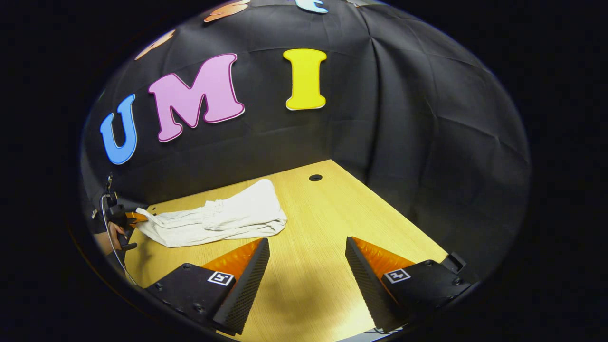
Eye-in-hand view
Using depth, how far is the trousers seen at (223, 215) from the spot at (320, 196)?
A: 13.8 inches
B: 26.1 inches
A
Using depth, how far is the spot at (278, 267) from the spot at (199, 233)?
A: 3.9 inches
B: 22.9 inches
C: 12.7 inches
D: 7.0 inches
C
Using depth, how far is the spot at (307, 176) from the spot at (412, 95)?
A: 9.0 inches
B: 26.6 inches
C: 45.9 inches
D: 15.5 inches
B
Using depth, how far is the spot at (226, 178) from the spot at (251, 88)?
A: 12.6 inches
B: 18.7 inches
B
Give me the range from the camera to the trousers seen at (223, 215).
A: 8.0 inches
B: 3.7 inches
C: 17.5 inches
D: 1.7 inches
C
I want to know how far the spot at (199, 233) is from the camera.
A: 32.3 inches
B: 15.7 inches
C: 66.6 inches
B
distance from camera to the spot at (320, 196)?
A: 219.3 inches
B: 46.1 inches
C: 21.1 inches
D: 100.5 inches
C
